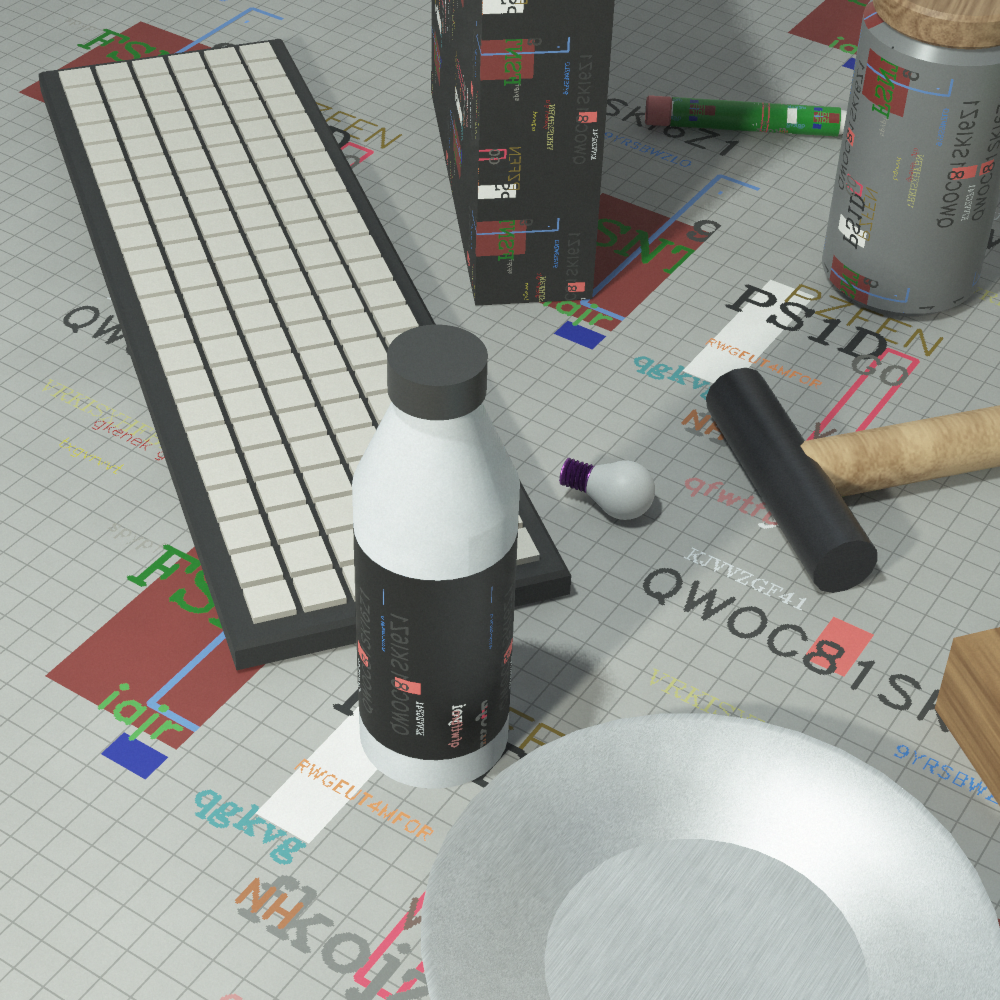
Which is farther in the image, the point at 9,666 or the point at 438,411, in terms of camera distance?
the point at 9,666

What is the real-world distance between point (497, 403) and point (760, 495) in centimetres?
12.4

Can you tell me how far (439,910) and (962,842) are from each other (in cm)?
18.4

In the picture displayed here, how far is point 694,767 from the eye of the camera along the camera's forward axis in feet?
2.133

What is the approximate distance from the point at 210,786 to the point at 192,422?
0.584 ft

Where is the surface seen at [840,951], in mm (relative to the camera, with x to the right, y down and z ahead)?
(109, 144, 609)

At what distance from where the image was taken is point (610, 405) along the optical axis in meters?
0.819

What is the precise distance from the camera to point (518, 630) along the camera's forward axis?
0.717 m

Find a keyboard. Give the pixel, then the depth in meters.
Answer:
[251, 323], 0.827 meters

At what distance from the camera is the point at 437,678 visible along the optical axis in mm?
622

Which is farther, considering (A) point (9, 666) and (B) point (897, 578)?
(B) point (897, 578)

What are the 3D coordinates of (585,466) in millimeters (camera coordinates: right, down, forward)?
(34, -13, 763)

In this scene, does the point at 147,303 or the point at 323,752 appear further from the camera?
the point at 147,303

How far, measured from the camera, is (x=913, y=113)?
80.2 cm

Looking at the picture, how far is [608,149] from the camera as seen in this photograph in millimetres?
975

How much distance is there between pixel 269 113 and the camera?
0.965m

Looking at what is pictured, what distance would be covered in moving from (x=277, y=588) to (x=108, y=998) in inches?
6.73

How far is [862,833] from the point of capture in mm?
632

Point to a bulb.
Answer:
(612, 486)
